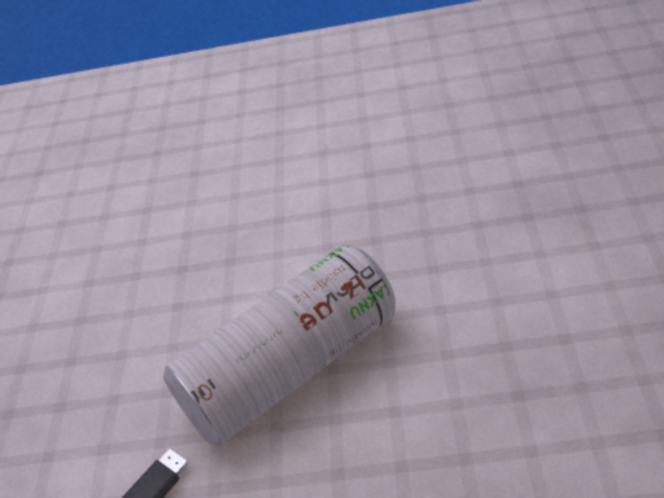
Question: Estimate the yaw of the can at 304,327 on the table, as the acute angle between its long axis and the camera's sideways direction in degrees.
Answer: Approximately 38 deg.

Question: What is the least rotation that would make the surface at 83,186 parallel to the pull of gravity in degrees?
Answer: Approximately 90 deg.

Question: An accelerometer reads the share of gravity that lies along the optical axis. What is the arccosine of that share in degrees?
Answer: Approximately 45 deg.

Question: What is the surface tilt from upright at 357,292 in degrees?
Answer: Approximately 47 deg.

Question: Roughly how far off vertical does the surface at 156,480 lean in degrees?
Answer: Approximately 89 deg.

